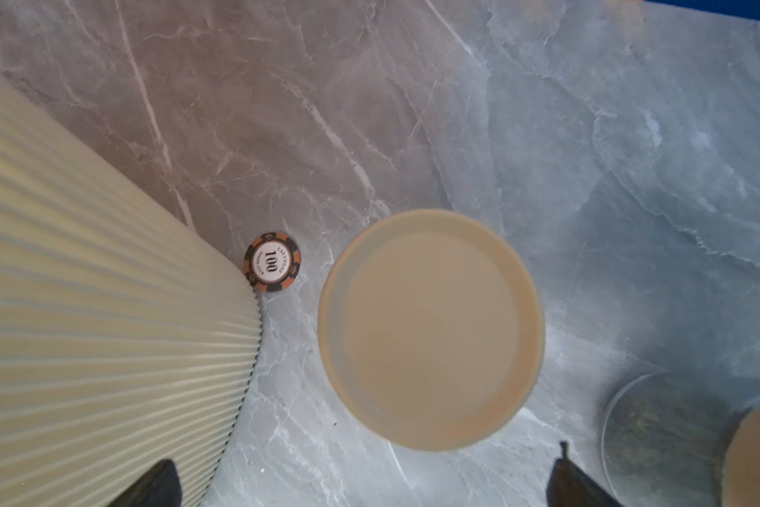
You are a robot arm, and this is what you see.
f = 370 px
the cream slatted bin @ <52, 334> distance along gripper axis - 0.01 meters
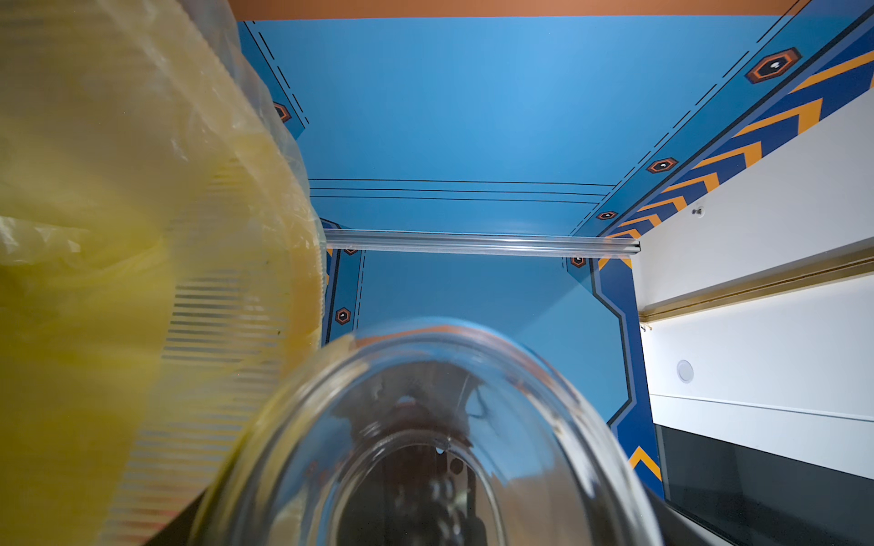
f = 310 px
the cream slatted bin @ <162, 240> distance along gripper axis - 0.11 meters
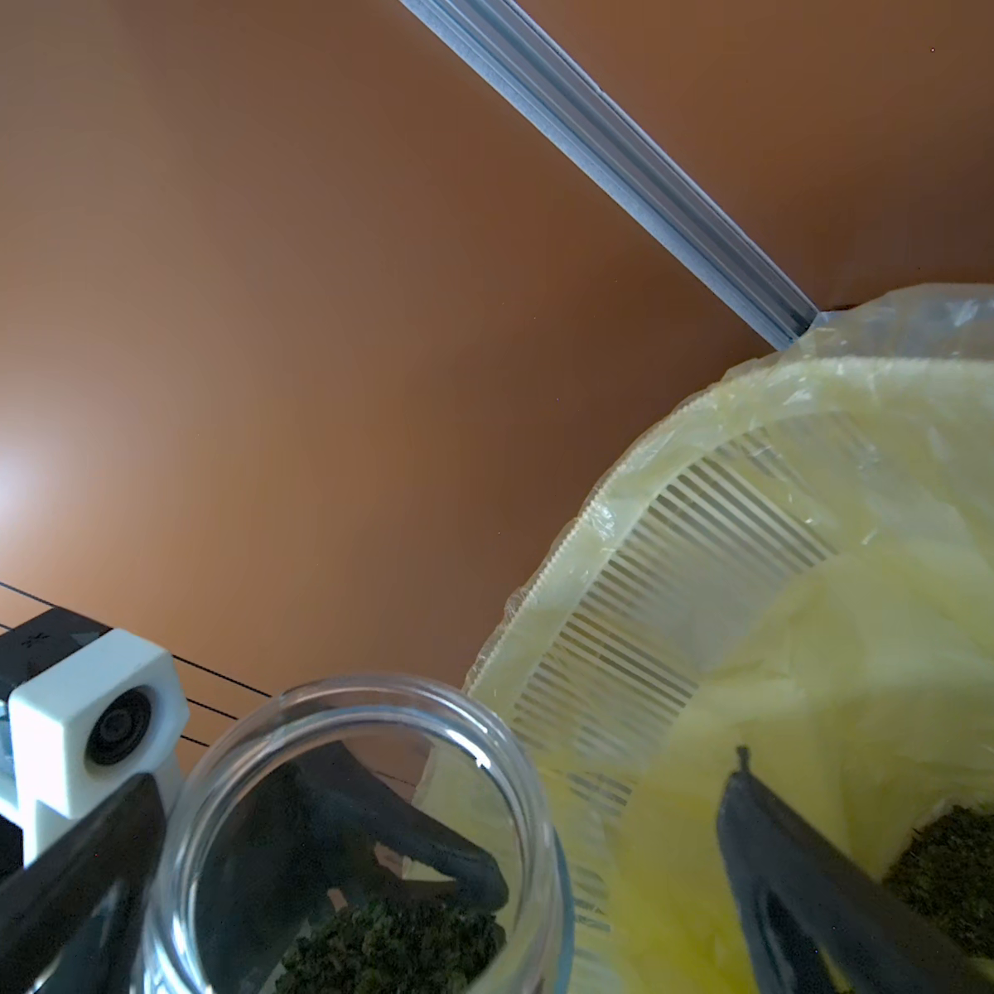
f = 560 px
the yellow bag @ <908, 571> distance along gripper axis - 0.11 meters
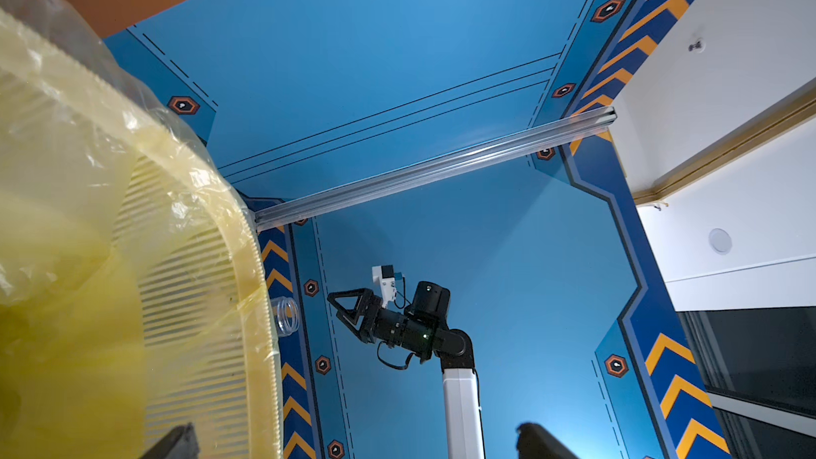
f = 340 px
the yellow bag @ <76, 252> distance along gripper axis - 0.14 meters
